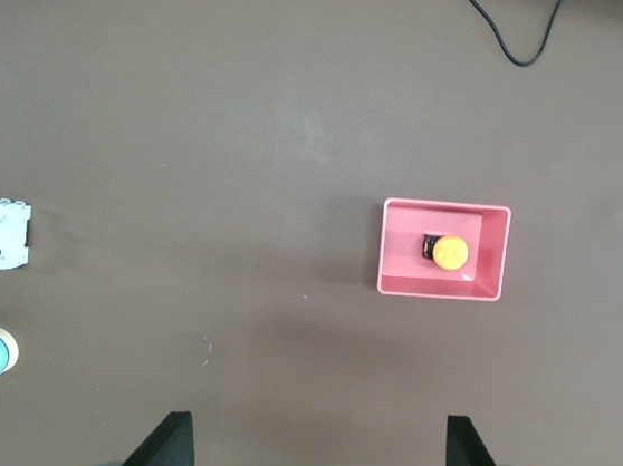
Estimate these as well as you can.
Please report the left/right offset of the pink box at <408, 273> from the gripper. 8.7 cm to the right
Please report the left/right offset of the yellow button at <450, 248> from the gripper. 11.9 cm to the right
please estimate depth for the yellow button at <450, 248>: 46.3 cm
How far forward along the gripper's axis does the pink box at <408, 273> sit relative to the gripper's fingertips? 40.3 cm
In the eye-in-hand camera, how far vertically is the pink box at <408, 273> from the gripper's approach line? 0.7 cm up
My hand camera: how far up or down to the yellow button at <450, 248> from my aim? 4.7 cm up
